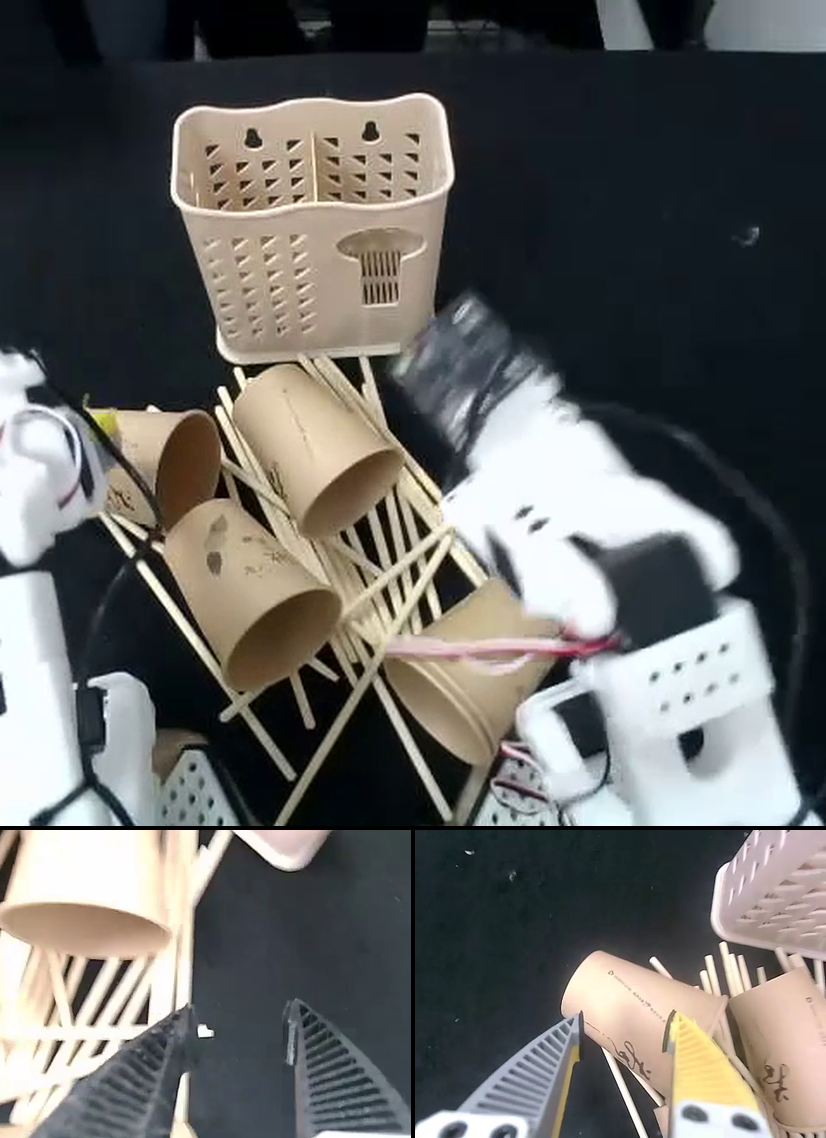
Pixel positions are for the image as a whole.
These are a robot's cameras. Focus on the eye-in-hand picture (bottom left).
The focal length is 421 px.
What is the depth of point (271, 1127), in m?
0.242
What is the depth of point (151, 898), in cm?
18.0
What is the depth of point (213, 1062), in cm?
23.9
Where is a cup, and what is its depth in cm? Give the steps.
Location: (93, 867)
Endpoints: (19, 852), (161, 852)
Size in the image = 161 - 19 = 142 px
Actual size ≈ 6.1 cm
Distance = focal length * actual size / size in the image = 421 * 6.1 / 142 = 18.1 cm
